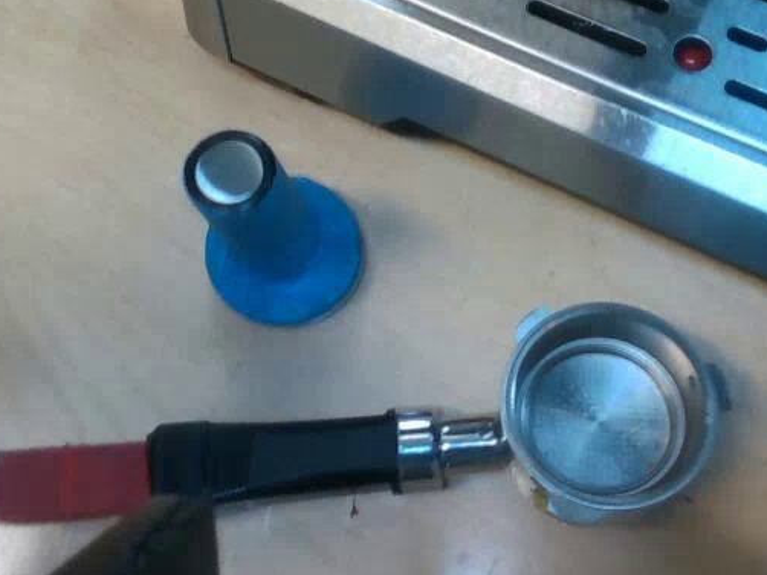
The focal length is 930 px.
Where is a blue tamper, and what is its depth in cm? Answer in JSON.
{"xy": [283, 245], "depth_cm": 26.9}
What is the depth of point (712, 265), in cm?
30.3
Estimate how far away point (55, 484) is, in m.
0.271
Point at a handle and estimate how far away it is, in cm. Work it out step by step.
Position in the image: (226, 462)
Edges: (149, 465), (398, 450)
Span in the image = sqrt((398 - 149)**2 + (465 - 450)**2) = 249 px
Physical span ~ 7.1 cm
Distance = focal length * physical span / span in the image = 930 * 7.1 / 249 = 26.5 cm
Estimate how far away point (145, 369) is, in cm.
30.1
